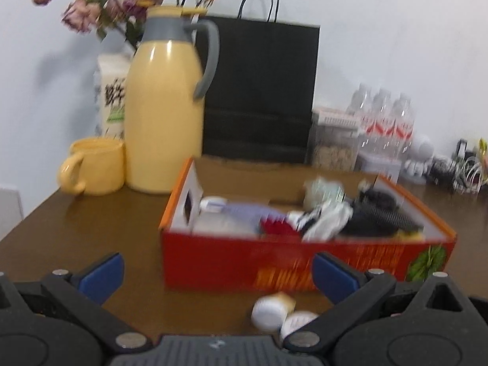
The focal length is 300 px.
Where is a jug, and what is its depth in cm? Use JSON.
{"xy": [166, 82], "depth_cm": 43.7}
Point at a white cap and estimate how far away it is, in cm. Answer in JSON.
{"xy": [296, 319], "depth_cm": 23.7}
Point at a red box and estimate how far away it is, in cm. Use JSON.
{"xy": [199, 262], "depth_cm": 26.1}
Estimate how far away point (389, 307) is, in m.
0.08
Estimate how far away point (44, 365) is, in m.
0.04
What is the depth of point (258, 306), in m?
0.23
